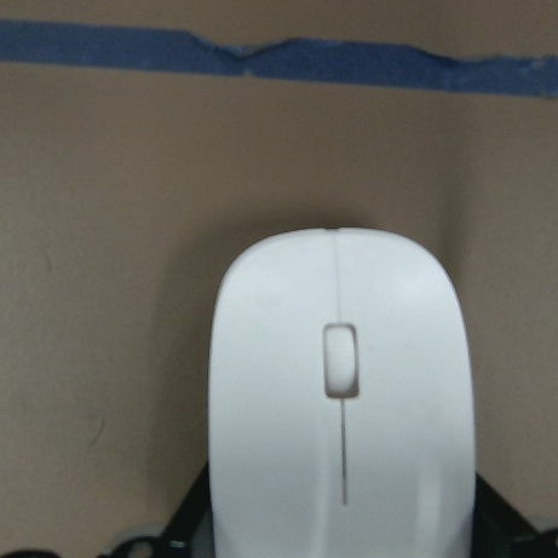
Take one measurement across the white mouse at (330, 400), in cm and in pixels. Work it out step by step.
Real span ≈ 5.6 cm
Endpoints: (210, 400), (471, 400)
Apparent span = 471 - 210 = 261 px
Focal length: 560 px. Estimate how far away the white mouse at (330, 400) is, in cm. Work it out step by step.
Distance = focal length × real span / apparent span = 560 × 5.6 / 261 = 12.0 cm
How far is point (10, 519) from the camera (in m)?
0.156
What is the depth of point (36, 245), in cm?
14.4
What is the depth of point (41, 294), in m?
0.146
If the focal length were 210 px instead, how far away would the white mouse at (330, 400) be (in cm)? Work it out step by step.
Distance = focal length × real span / apparent span = 210 × 5.6 / 261 = 4.5 cm
